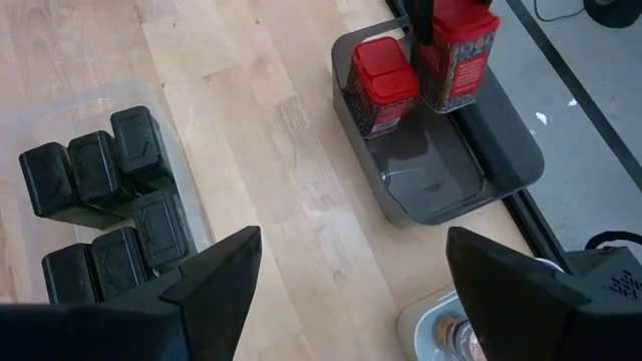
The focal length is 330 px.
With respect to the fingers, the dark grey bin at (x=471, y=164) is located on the right.
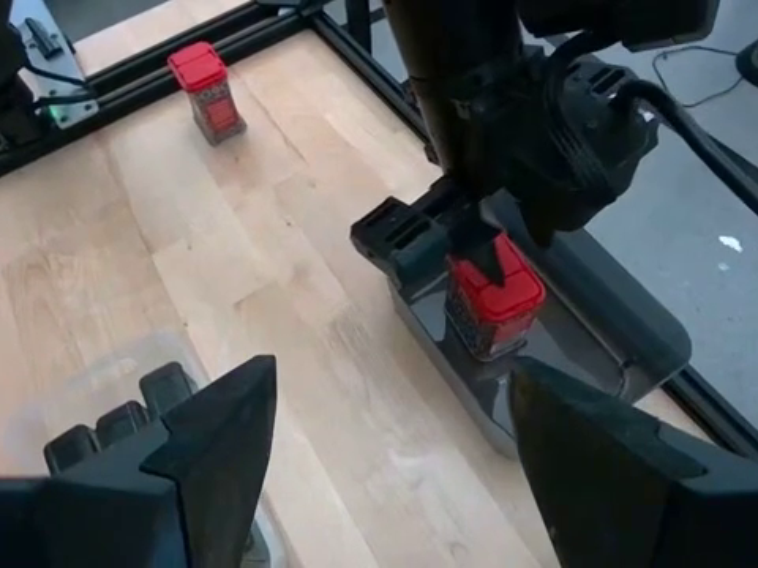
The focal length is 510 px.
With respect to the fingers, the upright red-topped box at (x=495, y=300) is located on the right.
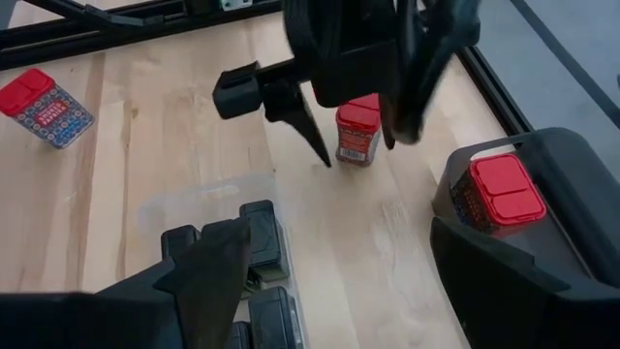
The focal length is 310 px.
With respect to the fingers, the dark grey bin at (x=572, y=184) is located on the right.
